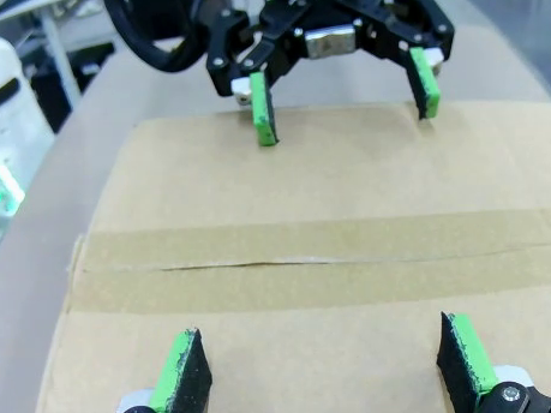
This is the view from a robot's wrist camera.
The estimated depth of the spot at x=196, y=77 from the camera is 532 millimeters.
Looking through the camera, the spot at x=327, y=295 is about 170 millimeters away.
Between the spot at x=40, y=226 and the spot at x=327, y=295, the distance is 316 millimeters.
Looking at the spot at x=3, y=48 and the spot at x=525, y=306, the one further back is the spot at x=3, y=48.
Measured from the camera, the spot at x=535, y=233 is 181 millimeters away.
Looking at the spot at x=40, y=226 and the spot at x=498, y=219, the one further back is the spot at x=40, y=226.
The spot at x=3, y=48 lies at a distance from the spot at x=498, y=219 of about 596 millimeters.
